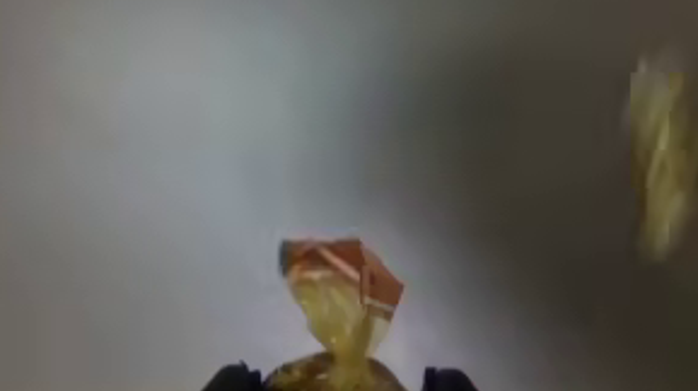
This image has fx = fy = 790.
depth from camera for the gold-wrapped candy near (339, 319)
9cm
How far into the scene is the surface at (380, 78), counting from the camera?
25cm
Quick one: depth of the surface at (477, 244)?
26cm
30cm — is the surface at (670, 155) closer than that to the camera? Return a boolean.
True
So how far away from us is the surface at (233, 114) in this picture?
26cm
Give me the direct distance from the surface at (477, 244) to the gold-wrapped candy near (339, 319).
17cm
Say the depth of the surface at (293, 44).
25cm
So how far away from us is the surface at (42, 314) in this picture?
27cm
